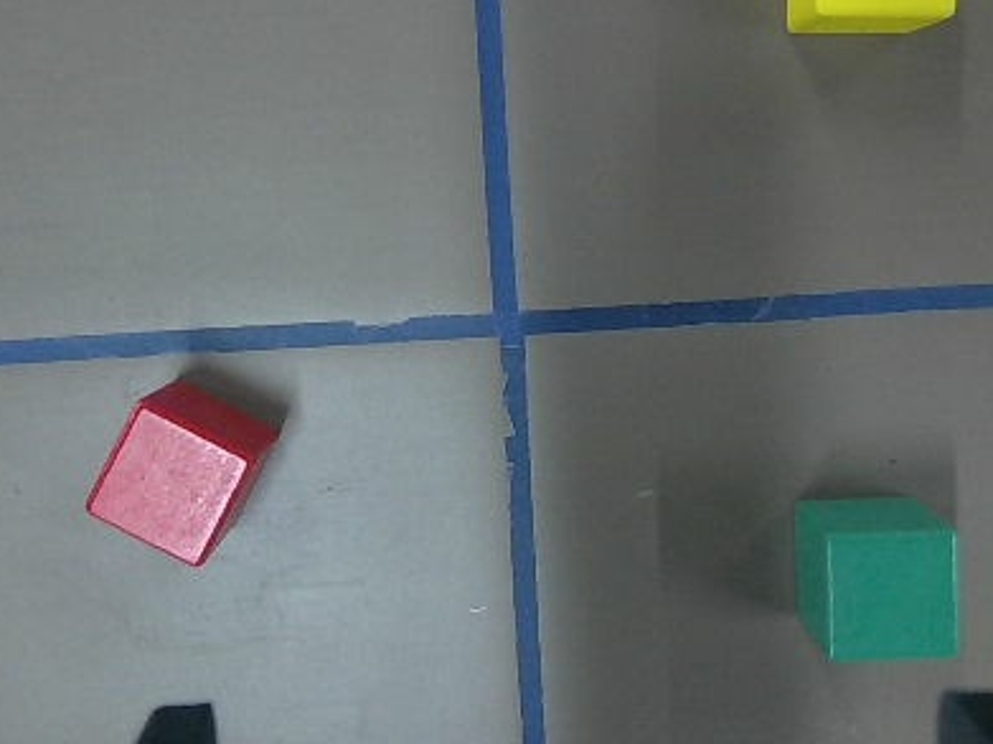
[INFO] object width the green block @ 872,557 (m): 0.058
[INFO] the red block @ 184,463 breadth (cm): 5.1
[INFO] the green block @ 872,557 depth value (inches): 17.1
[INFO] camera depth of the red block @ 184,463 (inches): 17.3
